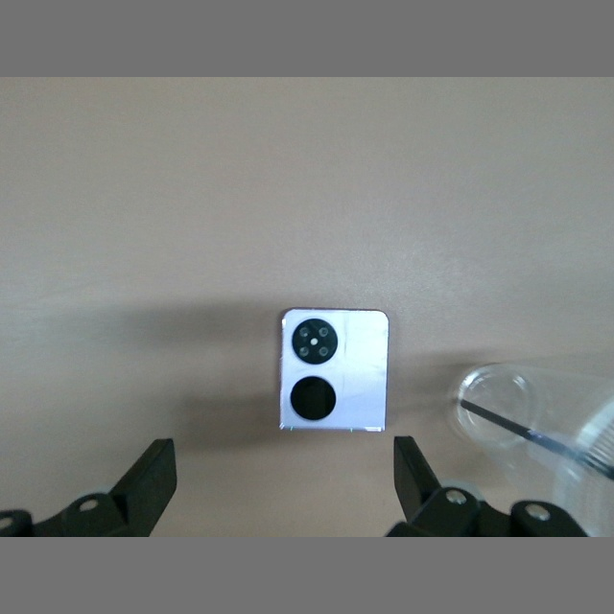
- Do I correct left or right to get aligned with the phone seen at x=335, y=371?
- Right.
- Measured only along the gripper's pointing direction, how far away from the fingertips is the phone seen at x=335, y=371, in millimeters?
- About 107 millimeters.
